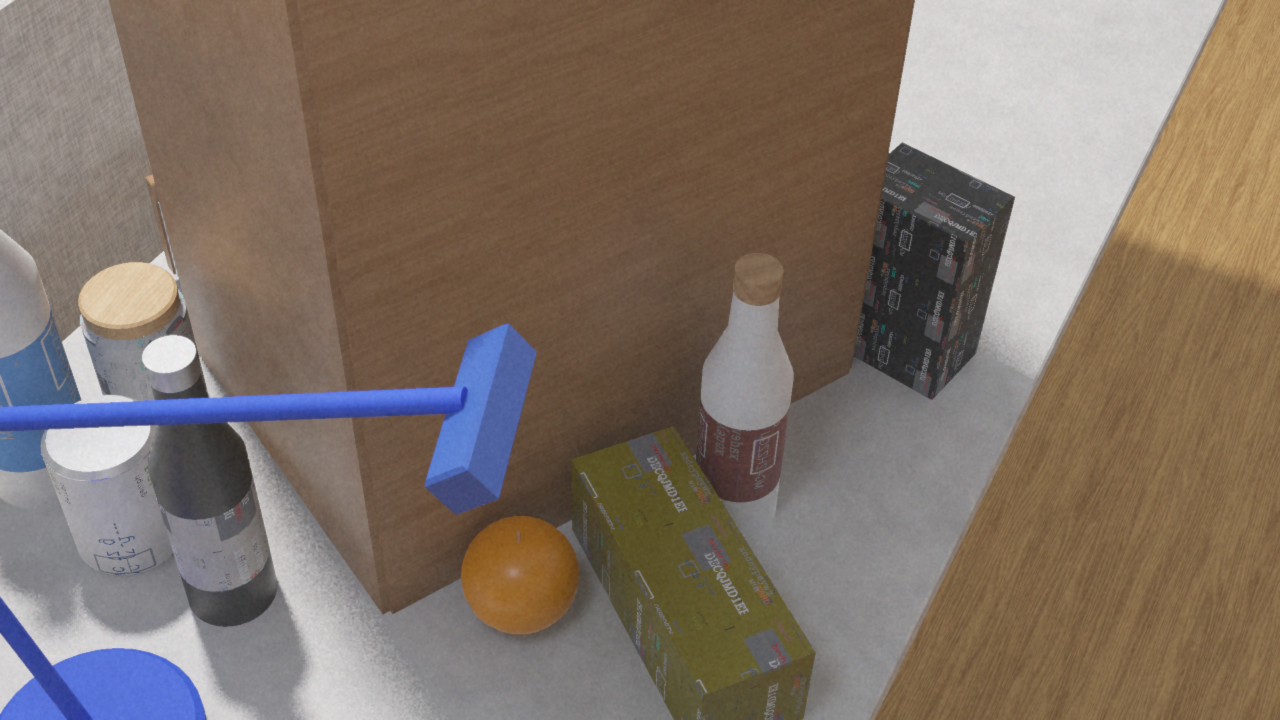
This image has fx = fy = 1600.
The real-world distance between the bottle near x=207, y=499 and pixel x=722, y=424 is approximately 33.0 centimeters.
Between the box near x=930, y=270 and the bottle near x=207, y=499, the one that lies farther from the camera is the box.
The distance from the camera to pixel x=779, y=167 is 102.5 centimeters.
